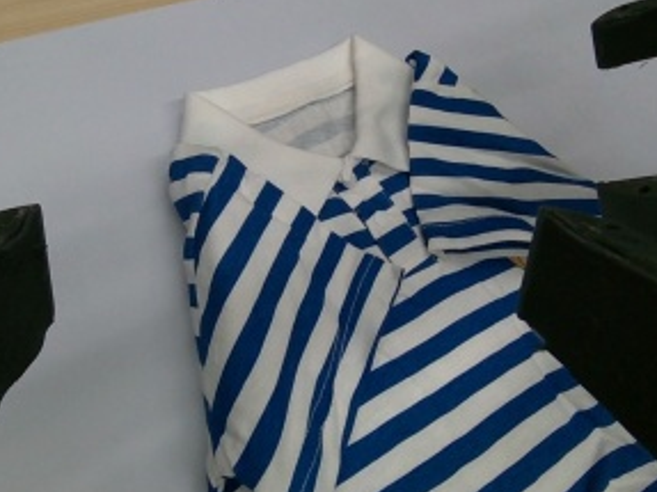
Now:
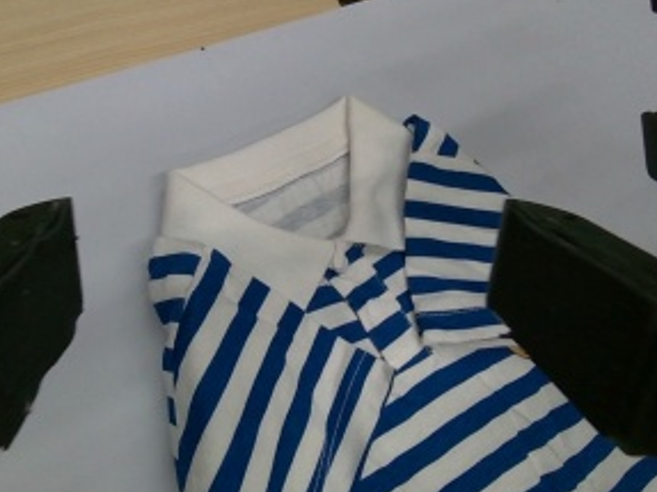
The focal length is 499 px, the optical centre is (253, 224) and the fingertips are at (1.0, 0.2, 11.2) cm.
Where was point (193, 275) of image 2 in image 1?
[211, 173]
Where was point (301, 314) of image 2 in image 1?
[312, 219]
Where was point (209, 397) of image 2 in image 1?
[227, 277]
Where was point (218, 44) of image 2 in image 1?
out of view
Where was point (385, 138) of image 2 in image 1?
[388, 73]
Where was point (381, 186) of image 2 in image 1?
[385, 114]
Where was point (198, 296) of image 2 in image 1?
[216, 191]
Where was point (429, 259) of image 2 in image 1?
[432, 179]
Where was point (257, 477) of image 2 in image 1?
[274, 350]
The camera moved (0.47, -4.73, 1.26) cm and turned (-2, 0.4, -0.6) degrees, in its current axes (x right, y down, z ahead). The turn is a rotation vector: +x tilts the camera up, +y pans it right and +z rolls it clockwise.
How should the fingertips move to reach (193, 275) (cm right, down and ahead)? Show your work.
In image 1: (211, 173)
Lens distortion: small
With the camera's turn undone = (211, 173) rotated by (2, -0.4, 0.6) degrees = (208, 155)
Parallax in y = 155 - 275 = -120 px
Pixels from centre = 155 - 224 = -69 px
Depth = (focal length * move down - pixels from centre * move ahead) / parallax = (499 * (-4.73) - (-69) * 1.26) / (-120) = (-2360.27 - (-86.94)) / (-120) = -2273.33 / (-120) = 18.9 cm
Right of the camera = (x - centre x) * depth / focal length = (193 - 253) * 18.9 / 499 = -2.3 cm
Down from the camera = (y - centre y) * depth / focal length = (275 - 224) * 18.9 / 499 = 1.9 cm
From the fingertips = (right, down, depth) - fingertips = (-2.3, 1.9, 18.9) - (1.0, 0.2, 11.2) = (-3.3, 1.7, 7.7) cm
Between the fingers? no
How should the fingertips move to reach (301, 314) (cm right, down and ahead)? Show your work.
In image 1: (312, 219)
Lens distortion: small
With the camera's turn undone = (312, 219) rotated by (2, -0.4, 0.6) degrees = (309, 202)
Parallax in y = 202 - 314 = -112 px
Pixels from centre = 202 - 224 = -22 px
Depth = (focal length * move down - pixels from centre * move ahead) / parallax = (499 * (-4.73) - (-22) * 1.26) / (-112) = (-2360.27 - (-27.72)) / (-112) = -2332.55 / (-112) = 20.8 cm
Right of the camera = (x - centre x) * depth / focal length = (301 - 253) * 20.8 / 499 = 2.0 cm
Down from the camera = (y - centre y) * depth / focal length = (314 - 224) * 20.8 / 499 = 3.8 cm
From the fingertips = (right, down, depth) - fingertips = (2.0, 3.8, 20.8) - (1.0, 0.2, 11.2) = (1.0, 3.6, 9.6) cm
Between the fingers? no
